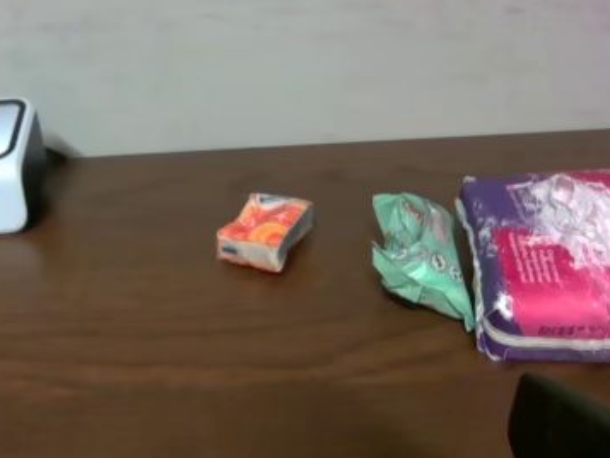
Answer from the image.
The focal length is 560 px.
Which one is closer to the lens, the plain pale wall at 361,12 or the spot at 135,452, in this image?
The spot at 135,452 is closest.
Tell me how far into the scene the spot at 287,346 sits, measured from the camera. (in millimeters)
Roughly 353 mm from the viewpoint.
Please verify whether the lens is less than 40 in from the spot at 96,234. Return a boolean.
true
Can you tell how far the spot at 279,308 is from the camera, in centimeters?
38.4 cm from the camera.
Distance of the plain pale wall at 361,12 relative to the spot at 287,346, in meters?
Looks like 0.365 m.
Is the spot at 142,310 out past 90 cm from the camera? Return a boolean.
false
